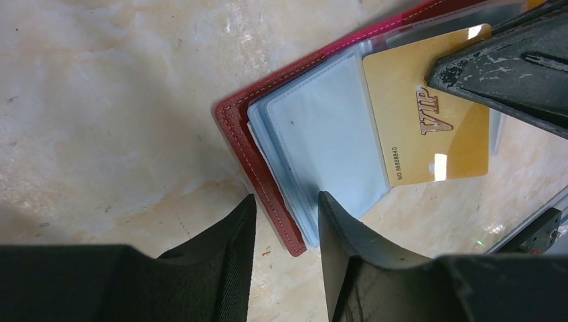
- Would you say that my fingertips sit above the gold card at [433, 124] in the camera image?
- no
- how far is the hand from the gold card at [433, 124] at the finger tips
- approximately 0.085 m
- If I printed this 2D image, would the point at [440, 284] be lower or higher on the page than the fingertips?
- lower
